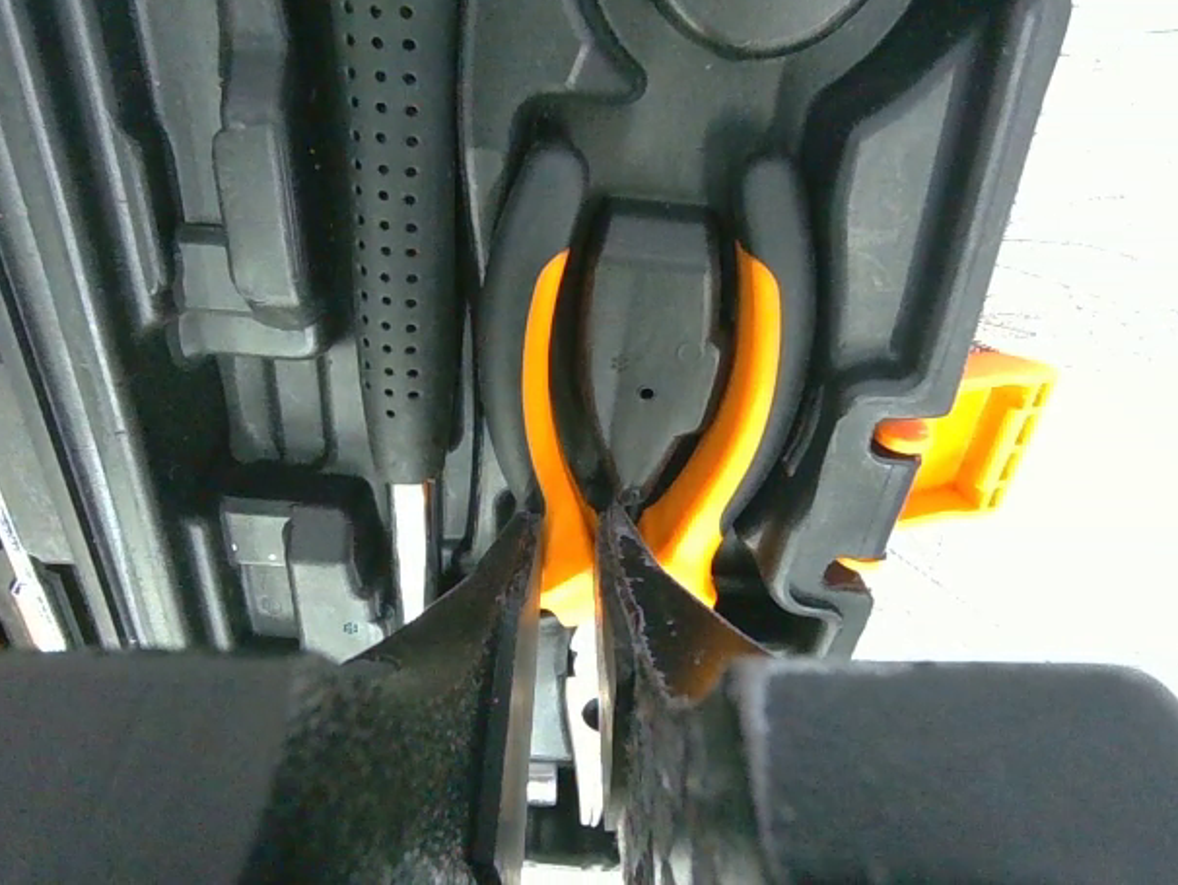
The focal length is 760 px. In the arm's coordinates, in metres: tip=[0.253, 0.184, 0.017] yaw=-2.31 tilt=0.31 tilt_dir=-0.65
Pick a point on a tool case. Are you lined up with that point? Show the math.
Tool case: pixel (323, 238)
Spot straight below the gripper: (567, 522)
Error right in the image ~ -0.036 m
Error up in the image ~ 0.058 m
Image right, in the arm's axes = (cos(yaw), sin(yaw)) = (cos(-2.31), sin(-2.31)) = (-0.674, -0.739)
Image up, in the arm's axes = (-sin(yaw), cos(yaw)) = (0.739, -0.674)
Move = error right * image right + error up * image up = -0.036 * (-0.674, -0.739) + 0.058 * (0.739, -0.674) = (0.067, -0.012) m
Goal = tip + move = (0.253, 0.184) + (0.067, -0.012) = (0.320, 0.172) m
Distance to move = sqrt(0.067**2 + (-0.012)**2) = 0.068 m
Lined up (within 0.02 m)? 0.068 >= 0.02, so no
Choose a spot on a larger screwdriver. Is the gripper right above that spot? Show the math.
Larger screwdriver: pixel (393, 0)
Spot straight below the gripper: (567, 522)
Error right in the image ~ -0.020 m
Error up in the image ~ 0.090 m
Image right, in the arm's axes = (cos(yaw), sin(yaw)) = (cos(-2.31), sin(-2.31)) = (-0.674, -0.739)
Image up, in the arm's axes = (-sin(yaw), cos(yaw)) = (0.739, -0.674)
Move = error right * image right + error up * image up = -0.020 * (-0.674, -0.739) + 0.090 * (0.739, -0.674) = (0.080, -0.046) m
Goal = tip + move = (0.253, 0.184) + (0.080, -0.046) = (0.333, 0.138) m
Distance to move = sqrt(0.080**2 + (-0.046)**2) = 0.092 m
Lined up (within 0.02 m)? 0.092 >= 0.02, so no
